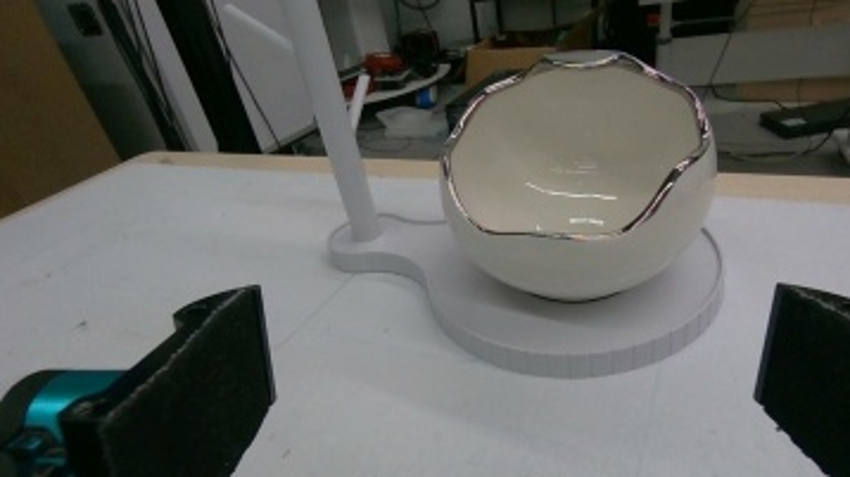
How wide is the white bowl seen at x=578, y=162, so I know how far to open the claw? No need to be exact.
12 centimeters

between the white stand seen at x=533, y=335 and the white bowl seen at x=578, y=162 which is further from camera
the white bowl

